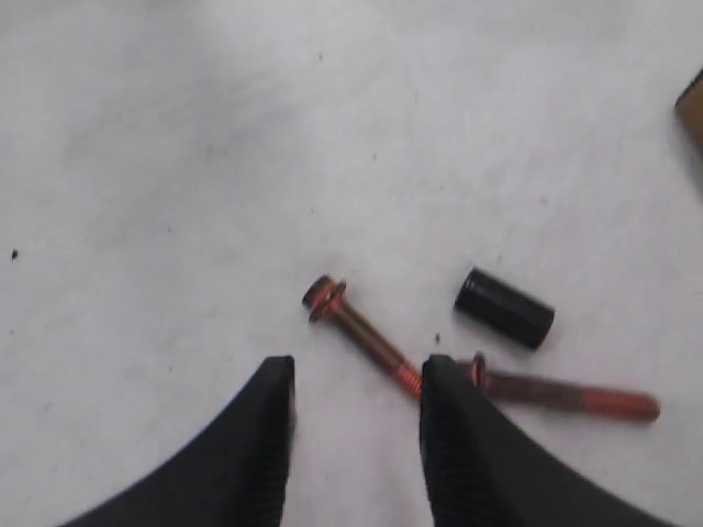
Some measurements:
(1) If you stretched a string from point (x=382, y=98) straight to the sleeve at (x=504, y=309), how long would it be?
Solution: 4.1 in
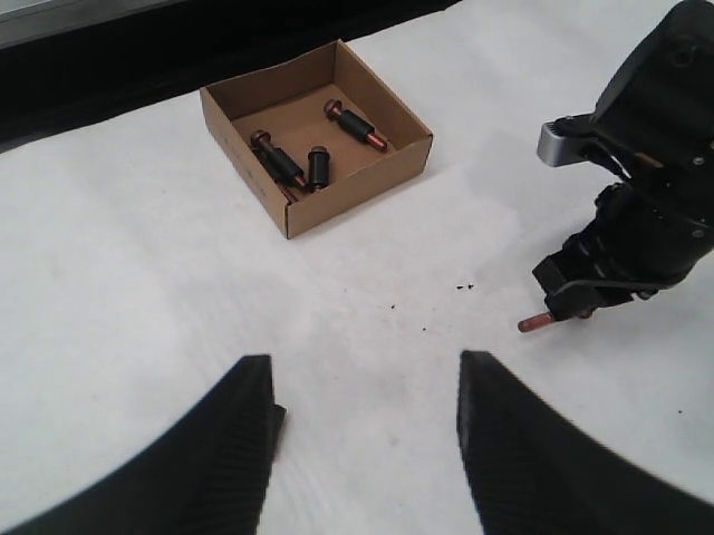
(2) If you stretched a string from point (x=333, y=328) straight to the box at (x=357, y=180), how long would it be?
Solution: 4.8 in
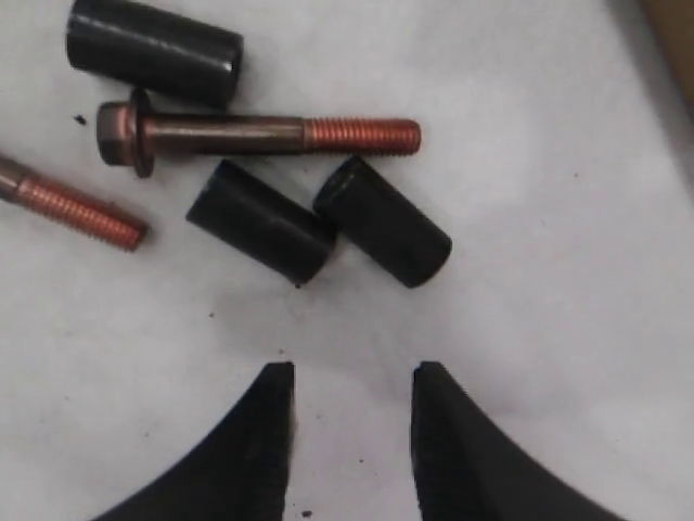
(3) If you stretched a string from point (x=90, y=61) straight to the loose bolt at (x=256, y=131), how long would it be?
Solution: 1.5 in
